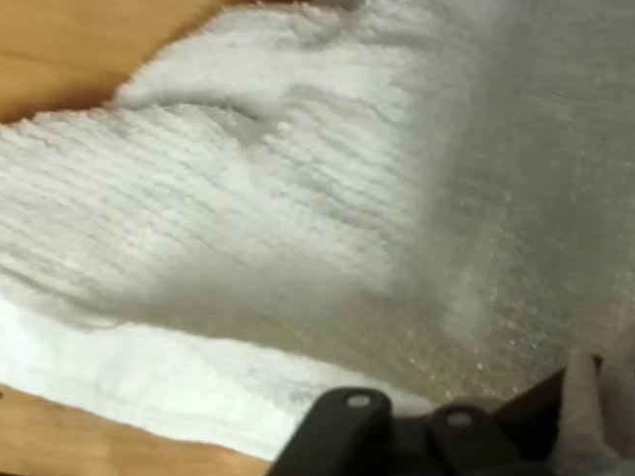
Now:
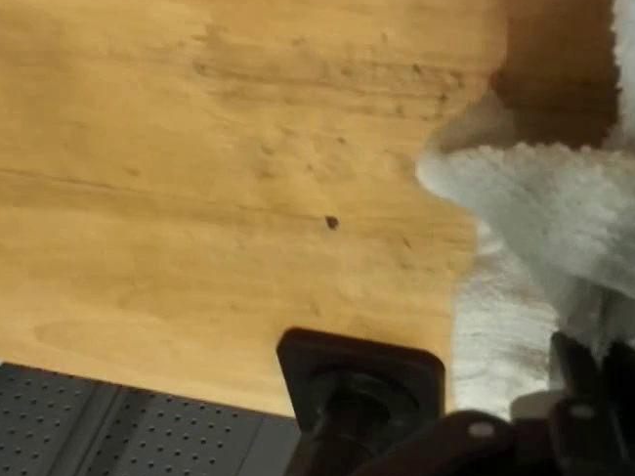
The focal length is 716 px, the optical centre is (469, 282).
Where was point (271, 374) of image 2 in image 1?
out of view
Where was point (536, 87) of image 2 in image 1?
hidden
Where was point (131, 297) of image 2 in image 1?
out of view
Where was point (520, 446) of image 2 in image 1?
on the gripper
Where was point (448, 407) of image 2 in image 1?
out of view
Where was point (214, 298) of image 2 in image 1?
out of view
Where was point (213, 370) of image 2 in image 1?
out of view
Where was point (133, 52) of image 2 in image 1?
out of view
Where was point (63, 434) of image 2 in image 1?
out of view
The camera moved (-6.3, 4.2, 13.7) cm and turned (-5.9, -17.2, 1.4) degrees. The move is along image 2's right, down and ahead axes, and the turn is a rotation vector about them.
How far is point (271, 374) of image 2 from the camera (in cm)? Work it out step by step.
Same point in image 1: out of view, so can't triangulate
Depth ≈ 35.8 cm
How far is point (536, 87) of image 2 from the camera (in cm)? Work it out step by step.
Same point in image 1: hidden, so can't triangulate
Depth ≈ 20.3 cm
